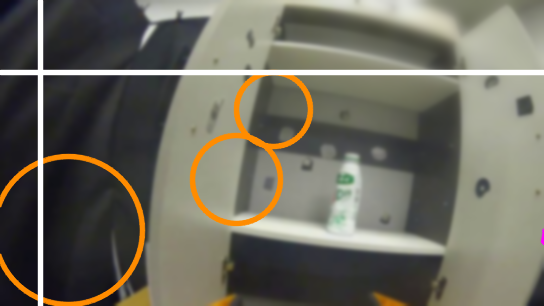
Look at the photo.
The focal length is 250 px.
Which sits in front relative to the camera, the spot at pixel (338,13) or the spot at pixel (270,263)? The spot at pixel (338,13).
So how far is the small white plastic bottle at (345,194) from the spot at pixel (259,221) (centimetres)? 21.4 cm.
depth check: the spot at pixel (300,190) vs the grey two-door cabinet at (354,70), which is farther The spot at pixel (300,190).
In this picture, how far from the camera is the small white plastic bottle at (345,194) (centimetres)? 53.0 cm.
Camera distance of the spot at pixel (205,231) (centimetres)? 34.6 cm.
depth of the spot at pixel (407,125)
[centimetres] 73.6 cm.
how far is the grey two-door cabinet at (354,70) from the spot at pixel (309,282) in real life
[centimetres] 68.8 cm.
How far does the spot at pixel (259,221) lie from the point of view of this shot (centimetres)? 56.9 cm.
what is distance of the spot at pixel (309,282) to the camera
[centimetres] 63.1 cm.
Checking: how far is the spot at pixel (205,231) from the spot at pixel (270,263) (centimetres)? 39.8 cm.
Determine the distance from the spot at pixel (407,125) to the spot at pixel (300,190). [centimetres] 43.5 cm.
